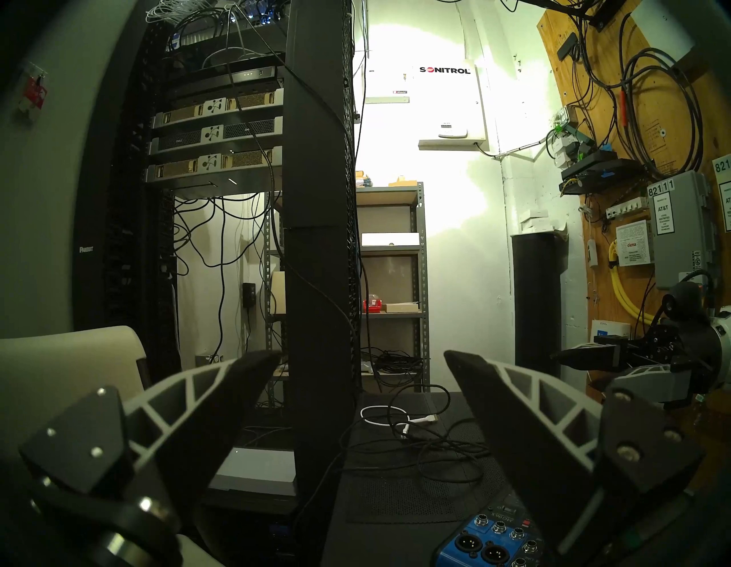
(1) Between the spot at pixel 334,97 and the spot at pixel 517,426, which is nearer the lens?
Solution: The spot at pixel 517,426 is nearer.
(2) how far away is the spot at pixel 349,556 from the camera in this shot
Solution: It's roughly 0.224 m from the lens.
(3) Under 0.31 m from the camera, the spot at pixel 227,523?
Solution: no
(4) closer one? the spot at pixel 371,116 / the spot at pixel 201,160
Solution: The closer one is the spot at pixel 201,160.
(5) depth of the spot at pixel 473,135
Solution: That's 1.817 m.
